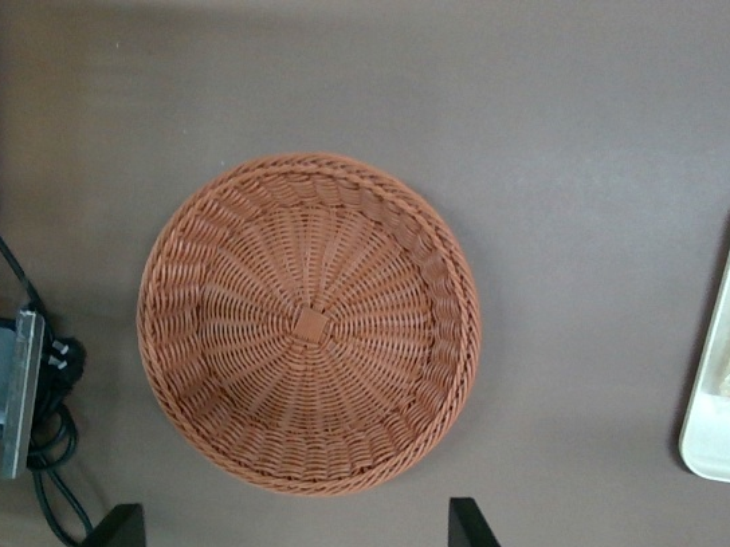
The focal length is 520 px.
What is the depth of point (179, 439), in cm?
52.1
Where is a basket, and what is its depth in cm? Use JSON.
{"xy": [309, 318], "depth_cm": 47.5}
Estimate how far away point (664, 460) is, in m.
0.489
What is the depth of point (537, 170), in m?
0.454
